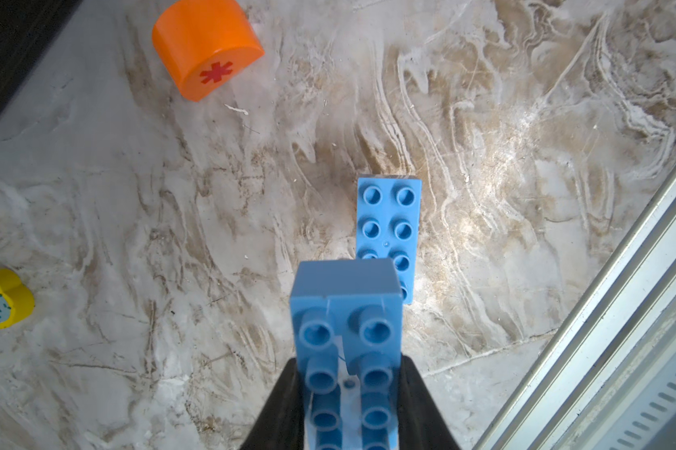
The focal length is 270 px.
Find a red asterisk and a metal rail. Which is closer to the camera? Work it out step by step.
Red asterisk: at (216, 72), depth ≈ 18.2 cm
Metal rail: at (638, 260), depth ≈ 21.2 cm
Depths: 18.2 < 21.2
Closer: red asterisk
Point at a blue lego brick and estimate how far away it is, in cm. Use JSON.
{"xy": [348, 301], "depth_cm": 7.6}
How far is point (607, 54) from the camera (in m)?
0.182
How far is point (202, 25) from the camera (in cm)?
16.1
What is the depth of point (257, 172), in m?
0.214
